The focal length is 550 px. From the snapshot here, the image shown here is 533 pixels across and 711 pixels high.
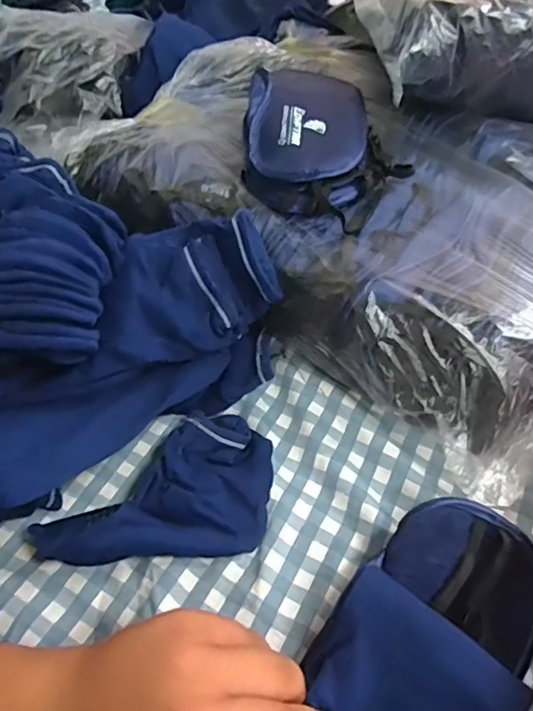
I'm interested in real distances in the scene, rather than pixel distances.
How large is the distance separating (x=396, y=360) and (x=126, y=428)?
175 millimetres

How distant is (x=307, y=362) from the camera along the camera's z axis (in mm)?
409

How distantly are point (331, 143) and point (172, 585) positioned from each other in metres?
0.308

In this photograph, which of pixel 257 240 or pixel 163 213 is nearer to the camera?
pixel 257 240

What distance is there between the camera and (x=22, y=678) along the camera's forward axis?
8.88 inches

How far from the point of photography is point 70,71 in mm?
575

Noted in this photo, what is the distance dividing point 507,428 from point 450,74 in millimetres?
279

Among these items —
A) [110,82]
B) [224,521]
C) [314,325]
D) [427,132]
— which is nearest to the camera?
[224,521]

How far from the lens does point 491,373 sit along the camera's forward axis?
32.2 cm

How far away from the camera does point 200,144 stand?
442 mm

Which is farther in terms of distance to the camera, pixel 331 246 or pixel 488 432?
pixel 331 246

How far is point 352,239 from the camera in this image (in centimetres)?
38.1

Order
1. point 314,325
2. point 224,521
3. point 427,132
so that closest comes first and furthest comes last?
point 224,521
point 314,325
point 427,132

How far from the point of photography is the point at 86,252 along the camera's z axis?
0.327 meters

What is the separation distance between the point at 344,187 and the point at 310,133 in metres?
0.048

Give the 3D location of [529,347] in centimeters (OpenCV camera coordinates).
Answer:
(15.8, -0.5, 33.0)

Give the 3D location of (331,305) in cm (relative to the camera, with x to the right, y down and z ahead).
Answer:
(4.3, -3.3, 35.8)

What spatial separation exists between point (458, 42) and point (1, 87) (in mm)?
476

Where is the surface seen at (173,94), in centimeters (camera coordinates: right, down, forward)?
(-8.7, -24.4, 51.4)

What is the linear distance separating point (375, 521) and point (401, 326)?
0.392 ft

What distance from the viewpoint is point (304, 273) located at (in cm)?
36.9

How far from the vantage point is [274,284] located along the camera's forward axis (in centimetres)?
37.7

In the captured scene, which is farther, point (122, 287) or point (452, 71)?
point (452, 71)
